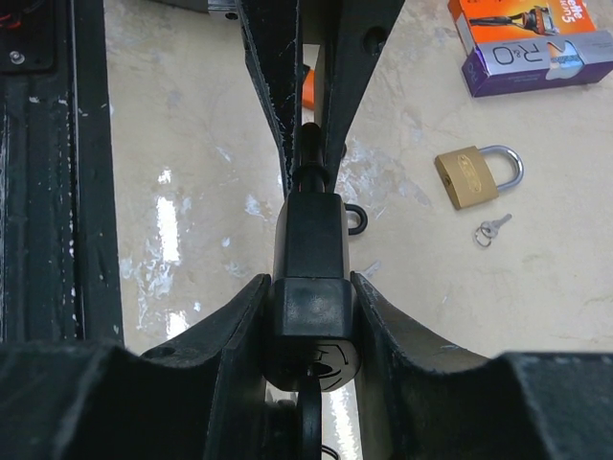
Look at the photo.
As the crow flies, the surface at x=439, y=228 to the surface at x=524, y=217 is 106 millimeters.
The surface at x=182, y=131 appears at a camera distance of 419 millimeters.
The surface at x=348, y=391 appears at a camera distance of 365 millimeters.
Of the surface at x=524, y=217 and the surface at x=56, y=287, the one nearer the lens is the surface at x=56, y=287.
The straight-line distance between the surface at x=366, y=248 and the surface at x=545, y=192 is 233 millimeters.
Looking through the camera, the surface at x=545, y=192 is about 445 millimeters away.
